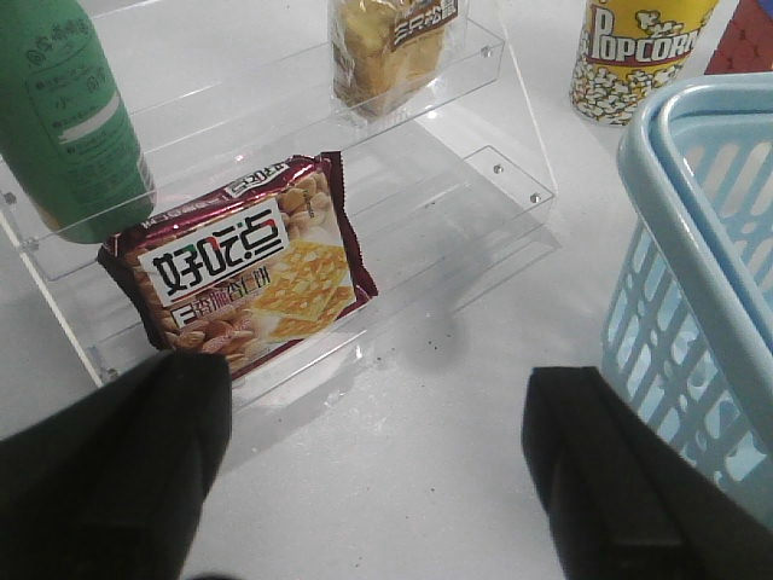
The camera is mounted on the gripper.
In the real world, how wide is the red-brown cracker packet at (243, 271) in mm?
135
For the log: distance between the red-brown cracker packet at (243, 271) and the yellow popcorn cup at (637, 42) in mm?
385
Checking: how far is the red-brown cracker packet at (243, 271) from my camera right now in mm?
344
